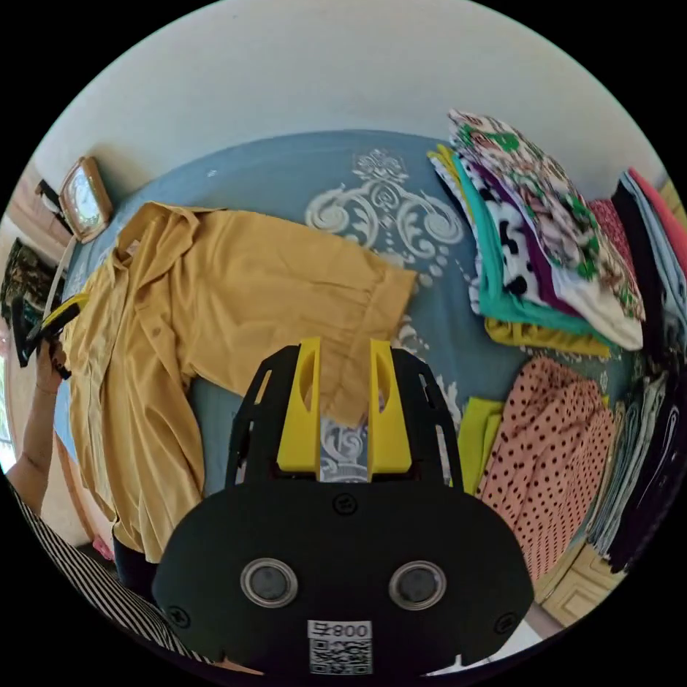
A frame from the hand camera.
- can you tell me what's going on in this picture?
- a mustard-yellow shirt is spread out on a blue surface with white swirly designs, with piles of folded clothes on the right and a gripper reaching in from the bottom.
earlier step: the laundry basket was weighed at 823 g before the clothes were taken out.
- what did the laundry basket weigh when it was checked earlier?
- 823 g
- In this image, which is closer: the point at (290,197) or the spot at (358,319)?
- the spot at (358,319)
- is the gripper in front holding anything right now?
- its yellow-tipped jaws are open around the cuff end of the mustard shirt's sleeve, but they don't look closed on it.
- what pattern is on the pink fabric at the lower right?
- it's covered in dark polka dots.
